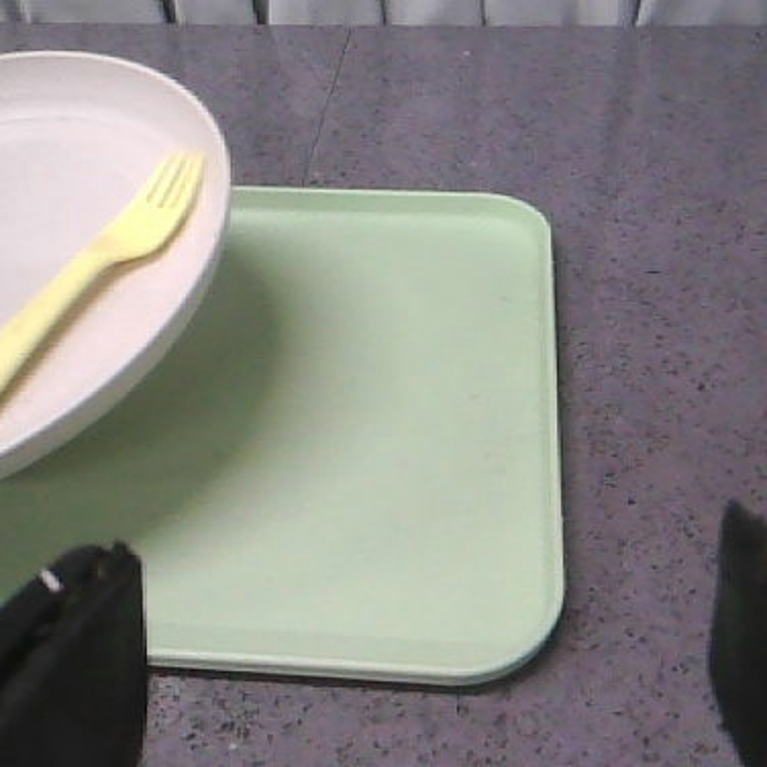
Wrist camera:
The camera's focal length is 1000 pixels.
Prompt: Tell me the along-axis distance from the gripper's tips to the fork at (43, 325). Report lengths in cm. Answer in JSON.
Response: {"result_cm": 25.8}

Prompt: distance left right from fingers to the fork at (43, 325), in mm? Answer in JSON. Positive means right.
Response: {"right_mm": -139}

